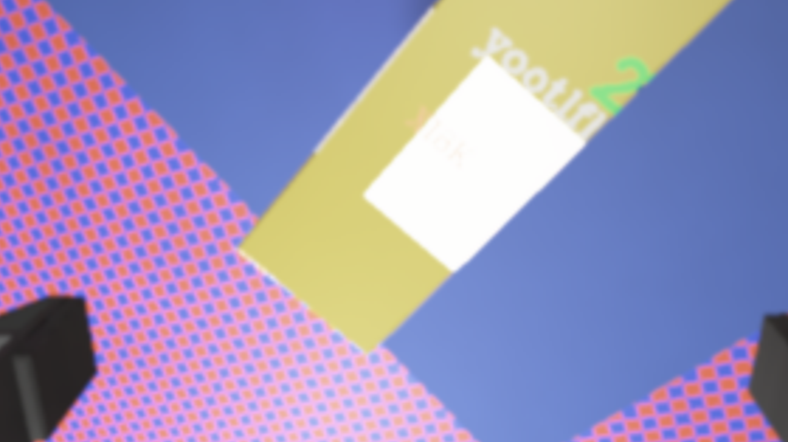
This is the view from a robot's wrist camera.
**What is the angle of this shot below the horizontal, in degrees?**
Roughly 64°

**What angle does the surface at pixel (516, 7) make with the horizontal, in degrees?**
Roughly 0°

